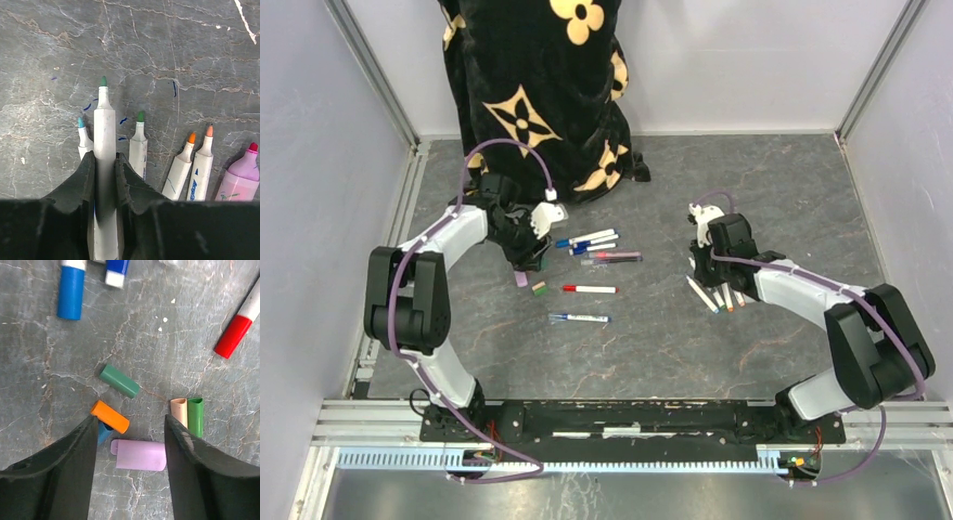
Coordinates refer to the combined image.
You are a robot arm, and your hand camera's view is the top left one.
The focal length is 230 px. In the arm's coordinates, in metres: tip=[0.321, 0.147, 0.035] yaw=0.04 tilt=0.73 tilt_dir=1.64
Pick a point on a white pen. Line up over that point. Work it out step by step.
White pen: pixel (104, 130)
Going straight down, the gripper lands at: (106, 157)
Error right in the image ≈ -0.001 m
Error up in the image ≈ 0.018 m
Image right, in the arm's axes = (cos(yaw), sin(yaw)) = (cos(0.04), sin(0.04)) = (0.999, 0.040)
Image up, in the arm's axes = (-sin(yaw), cos(yaw)) = (-0.040, 0.999)
Move = error right × image right + error up × image up = -0.001 × (0.999, 0.040) + 0.018 × (-0.040, 0.999) = (-0.002, 0.018) m
Goal = tip + move = (0.321, 0.147) + (-0.002, 0.018) = (0.319, 0.165) m
Distance to move = √((-0.002)² + 0.018²) = 0.018 m
Lined up before moving (within 0.02 m)? 0.018 < 0.02, so yes
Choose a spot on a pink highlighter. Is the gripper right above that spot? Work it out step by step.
Pink highlighter: pixel (241, 176)
Going straight down, the gripper lands at: (106, 157)
Error right in the image ≈ 0.094 m
Error up in the image ≈ -0.018 m
Image right, in the arm's axes = (cos(yaw), sin(yaw)) = (cos(0.04), sin(0.04)) = (0.999, 0.040)
Image up, in the arm's axes = (-sin(yaw), cos(yaw)) = (-0.040, 0.999)
Move = error right × image right + error up × image up = 0.094 × (0.999, 0.040) + (-0.018) × (-0.040, 0.999) = (0.095, -0.014) m
Goal = tip + move = (0.321, 0.147) + (0.095, -0.014) = (0.416, 0.133) m
Distance to move = √(0.095² + (-0.014)²) = 0.096 m
Lined up (within 0.02 m)? 0.096 ≥ 0.02, so no
